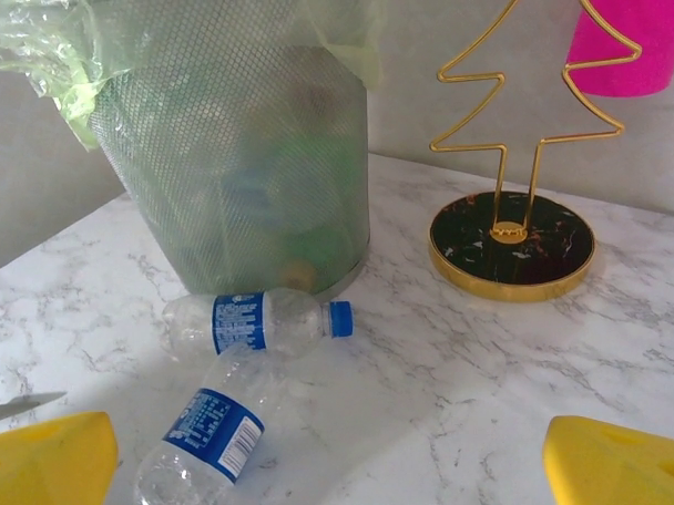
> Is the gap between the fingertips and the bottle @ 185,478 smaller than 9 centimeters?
No.
